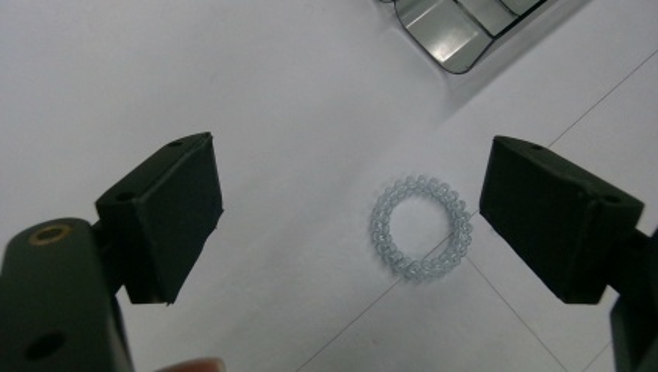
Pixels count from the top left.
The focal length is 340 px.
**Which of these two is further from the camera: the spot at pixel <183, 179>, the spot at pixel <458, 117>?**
The spot at pixel <458, 117>.

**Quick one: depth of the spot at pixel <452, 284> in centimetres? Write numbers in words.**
Seventeen centimetres.

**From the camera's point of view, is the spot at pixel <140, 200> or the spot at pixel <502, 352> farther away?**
The spot at pixel <502, 352>.

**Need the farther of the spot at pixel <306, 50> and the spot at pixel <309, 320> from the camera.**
The spot at pixel <306, 50>.

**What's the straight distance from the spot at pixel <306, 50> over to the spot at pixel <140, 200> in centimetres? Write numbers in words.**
Sixteen centimetres.

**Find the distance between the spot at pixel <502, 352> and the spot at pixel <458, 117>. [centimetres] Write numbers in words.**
Thirteen centimetres.

